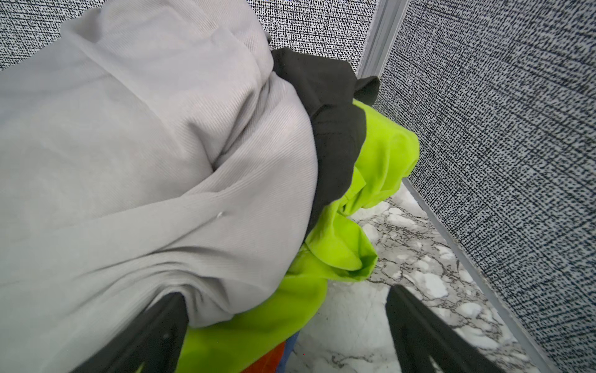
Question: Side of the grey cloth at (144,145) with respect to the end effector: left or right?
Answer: Left.

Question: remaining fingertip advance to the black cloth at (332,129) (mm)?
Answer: 53 millimeters.

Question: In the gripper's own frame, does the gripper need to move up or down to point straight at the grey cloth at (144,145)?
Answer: Up.

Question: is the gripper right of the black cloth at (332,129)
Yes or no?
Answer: No.

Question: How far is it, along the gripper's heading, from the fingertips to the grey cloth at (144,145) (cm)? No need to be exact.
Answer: 2 centimeters.

